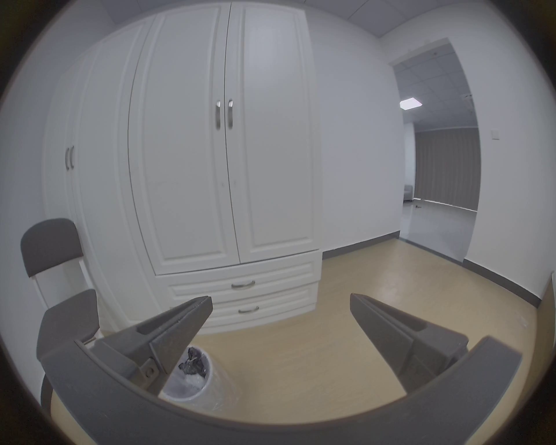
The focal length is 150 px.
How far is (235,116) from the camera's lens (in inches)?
18.77

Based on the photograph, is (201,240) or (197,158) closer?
(197,158)

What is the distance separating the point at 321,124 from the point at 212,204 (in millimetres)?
1119

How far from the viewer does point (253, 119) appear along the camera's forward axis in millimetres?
498

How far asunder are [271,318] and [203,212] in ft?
2.240

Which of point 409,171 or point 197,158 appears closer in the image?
point 197,158

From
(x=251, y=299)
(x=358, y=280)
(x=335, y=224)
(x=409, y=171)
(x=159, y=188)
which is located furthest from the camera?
(x=409, y=171)

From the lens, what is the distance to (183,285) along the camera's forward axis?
0.574 m

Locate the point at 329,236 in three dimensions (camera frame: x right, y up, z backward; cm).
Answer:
(49.6, -13.3, -141.1)

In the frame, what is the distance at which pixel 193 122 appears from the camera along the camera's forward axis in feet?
1.444

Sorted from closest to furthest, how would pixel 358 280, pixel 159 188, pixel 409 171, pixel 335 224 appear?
pixel 159 188 → pixel 358 280 → pixel 335 224 → pixel 409 171

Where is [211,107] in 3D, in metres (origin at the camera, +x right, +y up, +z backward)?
(-0.246, 0.424, -0.442)

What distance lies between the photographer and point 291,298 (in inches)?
30.26

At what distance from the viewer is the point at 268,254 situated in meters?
0.664

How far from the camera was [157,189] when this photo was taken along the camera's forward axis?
0.467 m

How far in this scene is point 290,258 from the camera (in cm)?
68.5

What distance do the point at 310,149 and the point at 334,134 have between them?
2.652ft

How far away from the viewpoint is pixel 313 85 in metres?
0.507

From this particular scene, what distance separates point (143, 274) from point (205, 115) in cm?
71.9

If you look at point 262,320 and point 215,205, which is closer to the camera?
point 215,205

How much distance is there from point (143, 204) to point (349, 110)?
1.681m

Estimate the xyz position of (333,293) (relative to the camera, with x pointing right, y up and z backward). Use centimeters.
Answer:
(40.0, -51.2, -99.6)

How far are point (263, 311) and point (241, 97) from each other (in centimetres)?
99.8
